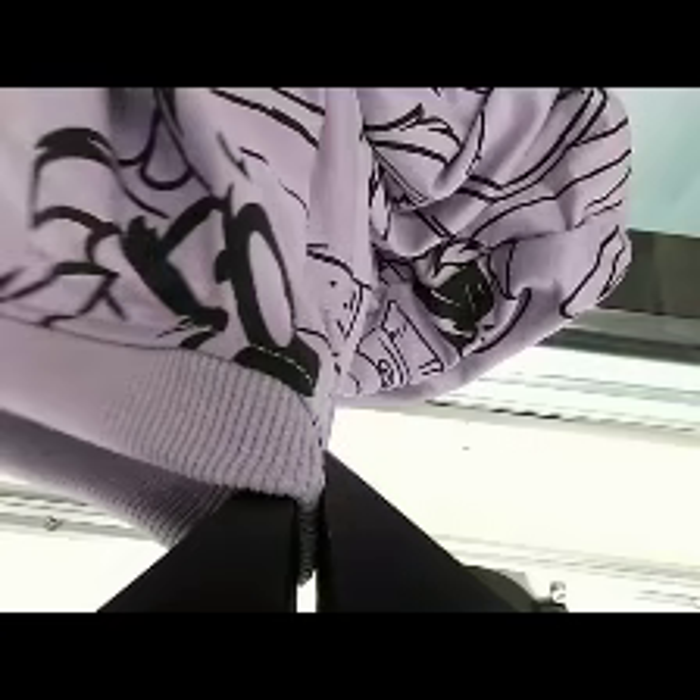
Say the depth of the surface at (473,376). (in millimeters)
The surface at (473,376) sits about 369 mm away.
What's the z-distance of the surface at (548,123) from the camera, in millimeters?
305 mm.
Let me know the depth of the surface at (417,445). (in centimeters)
About 47.5 cm from the camera.
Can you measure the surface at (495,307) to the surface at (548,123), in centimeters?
About 8.4 cm apart.
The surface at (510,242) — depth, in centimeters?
Depth: 32.7 cm.
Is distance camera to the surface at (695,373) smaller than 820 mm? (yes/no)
yes
